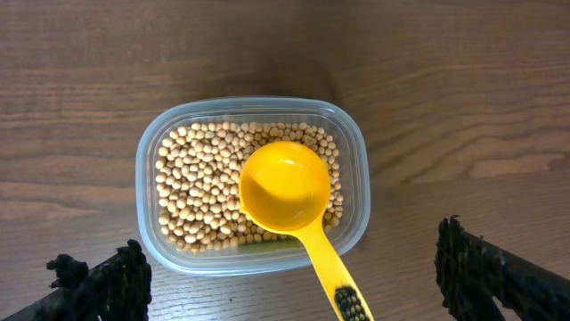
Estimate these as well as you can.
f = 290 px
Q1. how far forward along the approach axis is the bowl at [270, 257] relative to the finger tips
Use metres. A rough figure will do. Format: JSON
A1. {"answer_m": 0.09}

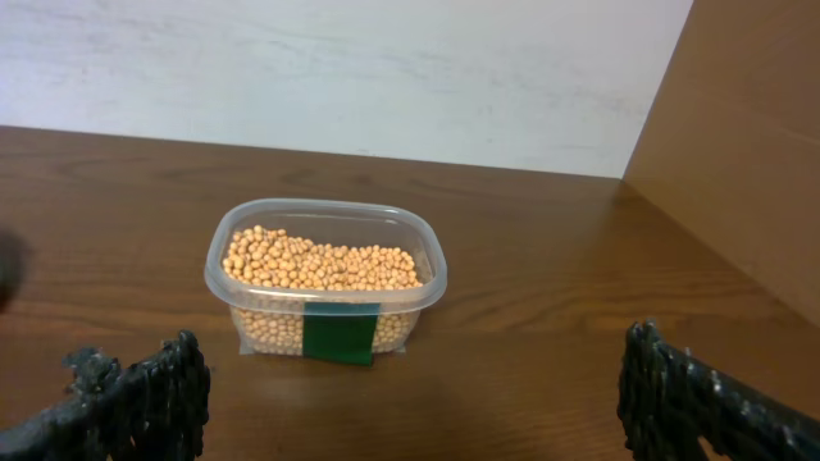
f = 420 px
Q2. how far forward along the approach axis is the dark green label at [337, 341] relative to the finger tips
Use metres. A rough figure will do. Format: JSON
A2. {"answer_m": 0.15}

